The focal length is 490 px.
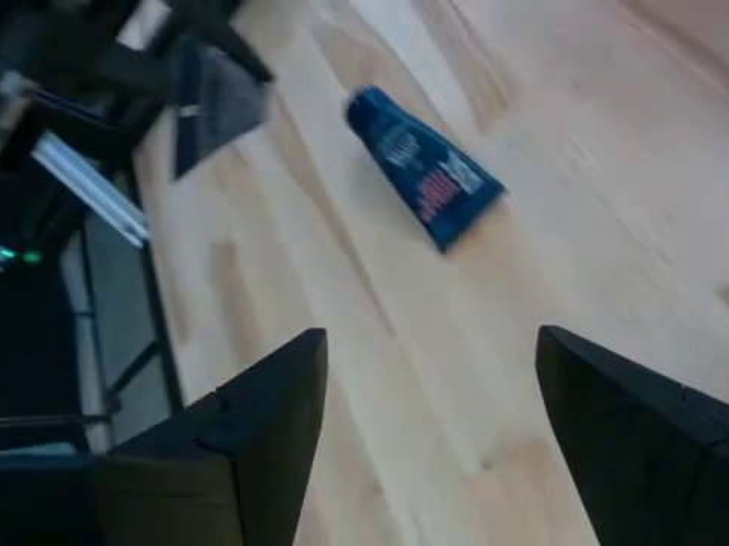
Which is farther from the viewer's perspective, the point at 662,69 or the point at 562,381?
the point at 662,69

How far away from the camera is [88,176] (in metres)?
0.462

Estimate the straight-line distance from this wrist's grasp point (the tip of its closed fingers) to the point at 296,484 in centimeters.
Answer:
4.1

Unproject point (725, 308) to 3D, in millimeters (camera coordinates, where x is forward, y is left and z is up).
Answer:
(175, -134, -13)

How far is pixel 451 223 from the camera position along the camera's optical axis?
0.834 ft

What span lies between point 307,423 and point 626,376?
0.055m

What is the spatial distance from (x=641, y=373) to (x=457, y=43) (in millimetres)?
253

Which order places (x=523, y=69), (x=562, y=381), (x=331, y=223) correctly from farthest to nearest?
1. (x=331, y=223)
2. (x=523, y=69)
3. (x=562, y=381)

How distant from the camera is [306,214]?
335 millimetres

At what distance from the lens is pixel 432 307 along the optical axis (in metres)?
0.257

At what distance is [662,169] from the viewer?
19.8cm

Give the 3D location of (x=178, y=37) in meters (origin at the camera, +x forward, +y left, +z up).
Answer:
(0.469, 0.172, 0.219)

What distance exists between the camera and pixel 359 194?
30.7cm

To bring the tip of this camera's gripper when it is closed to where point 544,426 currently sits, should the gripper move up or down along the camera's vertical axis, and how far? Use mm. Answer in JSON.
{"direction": "down", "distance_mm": 48}

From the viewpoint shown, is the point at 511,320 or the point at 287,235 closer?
the point at 511,320

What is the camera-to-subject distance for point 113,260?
504mm

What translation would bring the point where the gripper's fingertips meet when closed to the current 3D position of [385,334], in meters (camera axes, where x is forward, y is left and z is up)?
(0.165, 0.006, -0.015)

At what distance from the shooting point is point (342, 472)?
0.272 m

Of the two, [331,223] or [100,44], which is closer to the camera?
[100,44]

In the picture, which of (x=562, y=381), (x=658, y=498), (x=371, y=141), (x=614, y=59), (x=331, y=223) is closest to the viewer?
(x=658, y=498)

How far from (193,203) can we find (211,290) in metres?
0.087

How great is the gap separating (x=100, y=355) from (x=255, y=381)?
18.33 inches

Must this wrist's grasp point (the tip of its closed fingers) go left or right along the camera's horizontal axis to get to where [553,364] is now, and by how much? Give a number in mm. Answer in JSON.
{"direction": "right", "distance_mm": 19}

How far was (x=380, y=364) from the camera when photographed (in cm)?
27.1

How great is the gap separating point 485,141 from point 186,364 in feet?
0.904

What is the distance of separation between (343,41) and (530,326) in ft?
0.792

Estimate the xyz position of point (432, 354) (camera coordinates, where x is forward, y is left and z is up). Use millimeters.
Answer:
(252, -35, -41)
